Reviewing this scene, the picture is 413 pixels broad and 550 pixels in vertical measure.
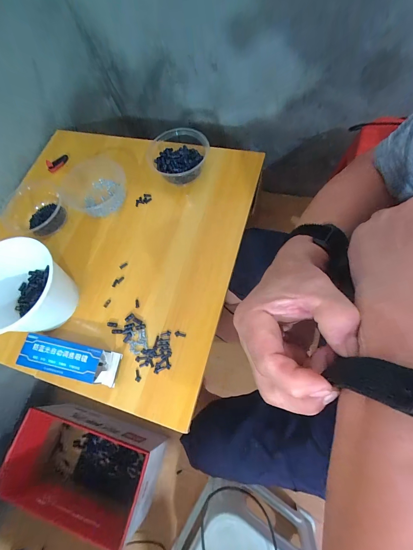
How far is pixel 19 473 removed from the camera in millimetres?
713

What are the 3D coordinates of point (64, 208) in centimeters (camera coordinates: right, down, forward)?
(-32.0, -15.1, 58.4)

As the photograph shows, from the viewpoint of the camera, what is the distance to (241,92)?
2.579ft

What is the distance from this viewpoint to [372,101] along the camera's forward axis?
2.635ft

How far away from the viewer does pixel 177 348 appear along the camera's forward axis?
1.506 feet

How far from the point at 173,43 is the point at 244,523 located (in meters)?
1.007

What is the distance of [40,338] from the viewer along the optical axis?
1.516 ft

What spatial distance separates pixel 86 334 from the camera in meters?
0.488

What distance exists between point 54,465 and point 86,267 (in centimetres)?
74.6

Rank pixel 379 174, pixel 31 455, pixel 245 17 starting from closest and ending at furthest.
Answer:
pixel 379 174, pixel 245 17, pixel 31 455

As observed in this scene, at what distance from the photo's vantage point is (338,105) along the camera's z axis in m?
0.818

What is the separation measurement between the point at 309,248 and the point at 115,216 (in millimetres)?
452

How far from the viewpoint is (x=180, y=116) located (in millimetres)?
908

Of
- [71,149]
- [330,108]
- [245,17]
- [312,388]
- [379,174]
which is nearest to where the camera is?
[312,388]

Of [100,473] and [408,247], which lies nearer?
[408,247]

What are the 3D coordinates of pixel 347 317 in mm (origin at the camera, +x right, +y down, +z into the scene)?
(92, 28, 168)

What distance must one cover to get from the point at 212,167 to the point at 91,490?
0.970m

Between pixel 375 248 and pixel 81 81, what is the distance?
3.064 feet

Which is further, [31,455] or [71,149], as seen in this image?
[31,455]

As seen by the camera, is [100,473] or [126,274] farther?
[100,473]

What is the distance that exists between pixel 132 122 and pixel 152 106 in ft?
0.468

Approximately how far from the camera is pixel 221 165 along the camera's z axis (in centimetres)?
57.3

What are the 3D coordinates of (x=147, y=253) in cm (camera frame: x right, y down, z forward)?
(-12.2, -4.5, 53.7)
